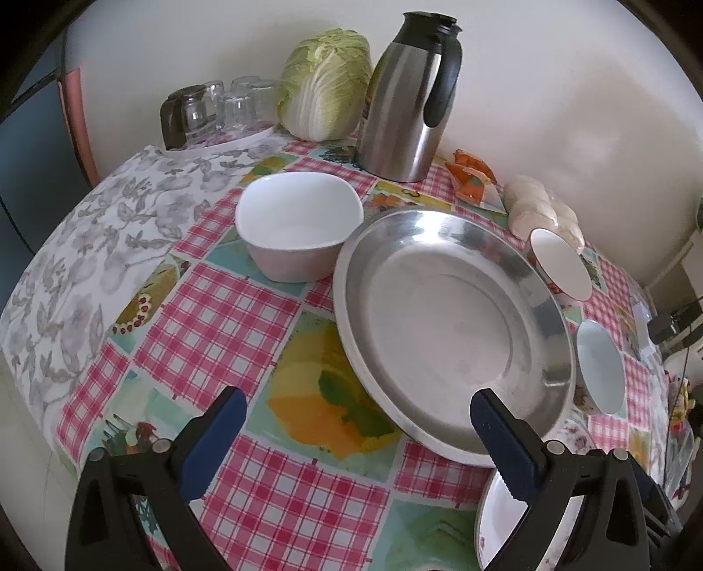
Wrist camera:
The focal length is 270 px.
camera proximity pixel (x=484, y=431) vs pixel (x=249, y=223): pixel (x=484, y=431)
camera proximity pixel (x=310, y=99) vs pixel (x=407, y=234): pixel (x=407, y=234)
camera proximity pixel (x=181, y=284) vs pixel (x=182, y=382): pixel (x=182, y=382)
